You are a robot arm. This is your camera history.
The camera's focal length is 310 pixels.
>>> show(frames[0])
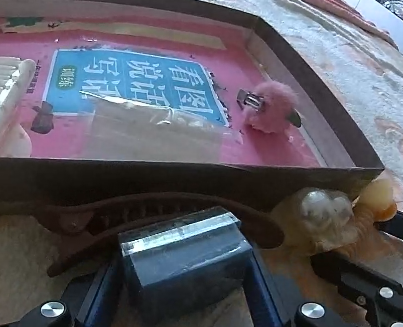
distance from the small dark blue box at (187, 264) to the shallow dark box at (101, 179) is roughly 0.044 metres
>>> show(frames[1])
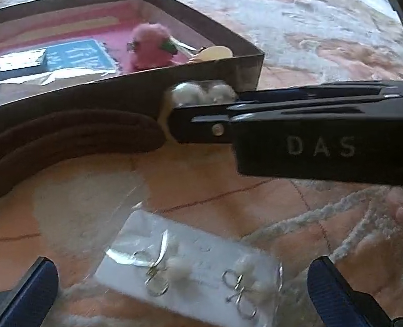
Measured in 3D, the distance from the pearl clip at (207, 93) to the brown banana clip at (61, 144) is 0.081 metres.
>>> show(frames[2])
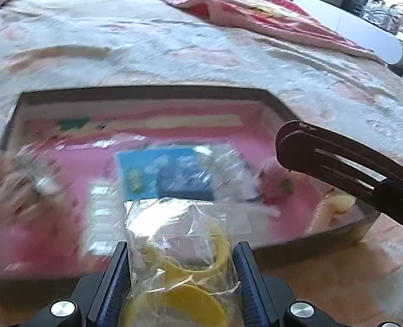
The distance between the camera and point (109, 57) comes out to 0.467 metres.
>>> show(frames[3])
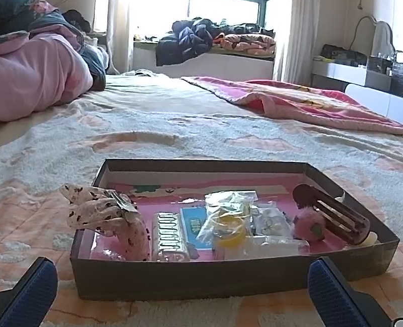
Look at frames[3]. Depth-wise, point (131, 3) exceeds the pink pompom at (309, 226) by 2.129 metres.
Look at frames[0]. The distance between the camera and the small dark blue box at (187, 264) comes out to 0.095 metres.
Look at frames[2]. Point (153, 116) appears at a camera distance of 0.345 metres.
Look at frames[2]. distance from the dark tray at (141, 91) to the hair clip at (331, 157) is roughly 0.234 metres
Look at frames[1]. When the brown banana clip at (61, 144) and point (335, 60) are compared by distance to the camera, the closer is the brown banana clip at (61, 144).
